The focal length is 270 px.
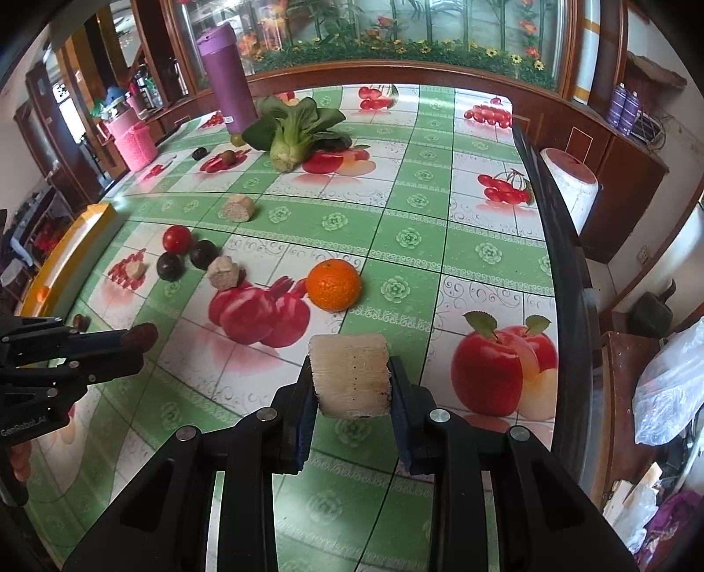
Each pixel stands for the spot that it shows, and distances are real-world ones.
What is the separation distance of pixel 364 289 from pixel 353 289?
2.5cm

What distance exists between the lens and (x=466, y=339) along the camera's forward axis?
0.163m

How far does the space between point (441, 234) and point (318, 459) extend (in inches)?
7.48

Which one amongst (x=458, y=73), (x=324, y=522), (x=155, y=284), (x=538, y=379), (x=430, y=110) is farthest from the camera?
(x=458, y=73)

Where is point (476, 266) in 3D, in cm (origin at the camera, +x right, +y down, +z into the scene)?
(9.8, -2.1, 19.2)

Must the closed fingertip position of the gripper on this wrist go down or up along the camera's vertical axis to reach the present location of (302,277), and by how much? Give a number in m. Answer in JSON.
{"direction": "up", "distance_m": 0.049}

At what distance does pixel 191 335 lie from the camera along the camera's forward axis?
7.27 inches

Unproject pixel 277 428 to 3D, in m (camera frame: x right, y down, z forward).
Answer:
(-0.022, 0.041, 0.074)

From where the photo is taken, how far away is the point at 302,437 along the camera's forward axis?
7.5 centimetres

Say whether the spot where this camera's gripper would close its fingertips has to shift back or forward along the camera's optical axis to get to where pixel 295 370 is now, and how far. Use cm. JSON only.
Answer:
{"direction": "forward", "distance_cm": 3.5}

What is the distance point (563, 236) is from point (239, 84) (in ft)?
1.682

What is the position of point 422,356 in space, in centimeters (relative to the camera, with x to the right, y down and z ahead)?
(4.5, 3.9, 16.1)

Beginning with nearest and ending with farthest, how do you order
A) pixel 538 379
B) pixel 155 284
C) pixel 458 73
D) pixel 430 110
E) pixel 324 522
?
pixel 324 522, pixel 538 379, pixel 155 284, pixel 430 110, pixel 458 73

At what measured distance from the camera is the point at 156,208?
29.8 centimetres

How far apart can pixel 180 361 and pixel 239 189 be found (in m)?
0.207

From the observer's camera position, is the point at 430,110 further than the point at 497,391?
Yes

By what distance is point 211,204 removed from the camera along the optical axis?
10.82 inches

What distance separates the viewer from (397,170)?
10.71 inches

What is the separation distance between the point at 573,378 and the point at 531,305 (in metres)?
0.064

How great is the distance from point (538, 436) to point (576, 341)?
74 mm

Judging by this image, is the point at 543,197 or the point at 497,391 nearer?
the point at 497,391

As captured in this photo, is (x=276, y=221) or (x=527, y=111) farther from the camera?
(x=527, y=111)

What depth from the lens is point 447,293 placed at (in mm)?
183

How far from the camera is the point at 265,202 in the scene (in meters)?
0.262

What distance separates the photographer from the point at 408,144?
0.997 ft

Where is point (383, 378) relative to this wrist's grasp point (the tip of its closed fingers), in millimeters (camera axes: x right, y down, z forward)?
(11, -5, -33)

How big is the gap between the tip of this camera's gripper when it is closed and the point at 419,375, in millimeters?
50
